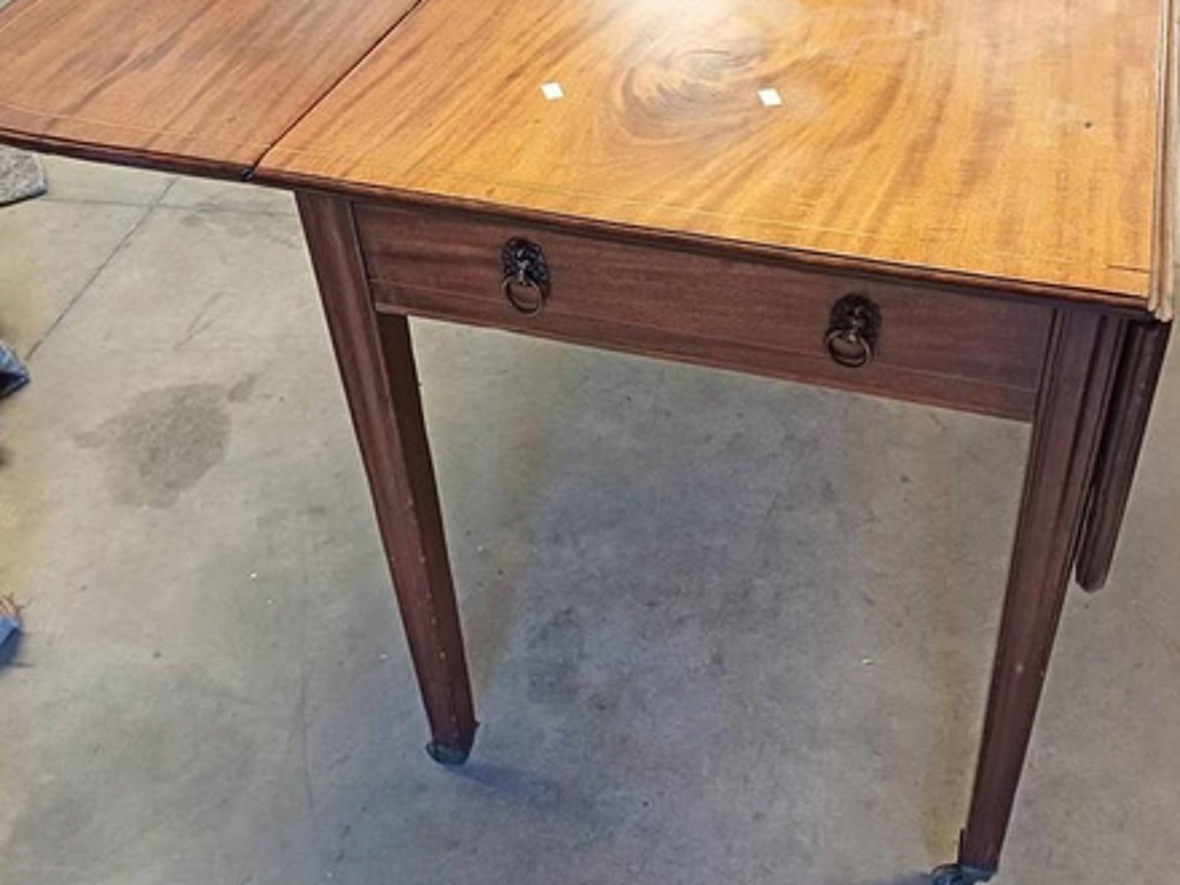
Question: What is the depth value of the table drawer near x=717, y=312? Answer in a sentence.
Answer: It's roughly 1.23 metres from the lens.

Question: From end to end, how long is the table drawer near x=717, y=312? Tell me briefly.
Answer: Around 0.43 metres, longest side.

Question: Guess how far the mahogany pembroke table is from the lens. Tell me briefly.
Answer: Around 1.26 metres.

